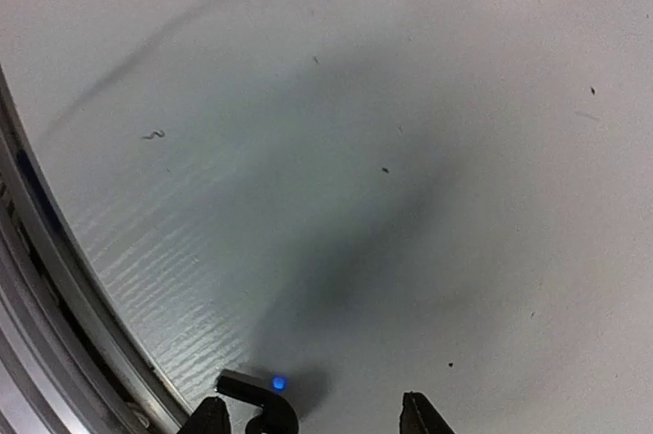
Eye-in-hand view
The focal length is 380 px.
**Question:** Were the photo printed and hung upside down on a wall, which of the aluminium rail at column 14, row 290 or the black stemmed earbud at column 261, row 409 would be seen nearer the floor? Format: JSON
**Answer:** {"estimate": "the aluminium rail"}

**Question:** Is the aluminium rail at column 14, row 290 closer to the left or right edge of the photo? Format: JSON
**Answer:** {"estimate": "left"}

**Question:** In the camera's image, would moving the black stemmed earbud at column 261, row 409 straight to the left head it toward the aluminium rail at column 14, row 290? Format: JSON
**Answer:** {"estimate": "yes"}

